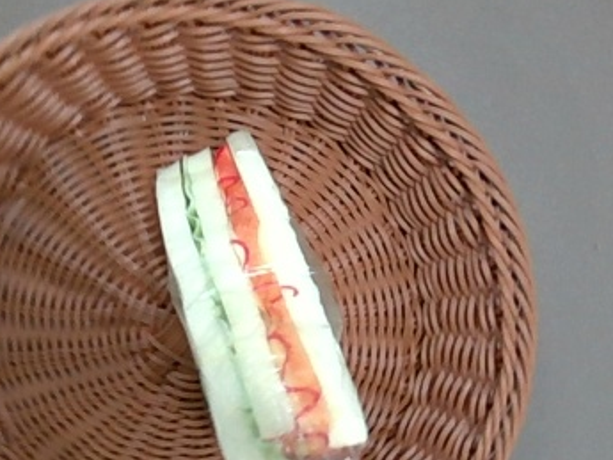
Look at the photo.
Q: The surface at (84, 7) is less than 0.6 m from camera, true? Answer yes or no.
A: yes
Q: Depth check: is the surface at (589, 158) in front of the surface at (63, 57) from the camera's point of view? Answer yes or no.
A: no
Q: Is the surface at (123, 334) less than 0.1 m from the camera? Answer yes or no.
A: no
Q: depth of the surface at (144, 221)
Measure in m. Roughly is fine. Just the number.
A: 0.32
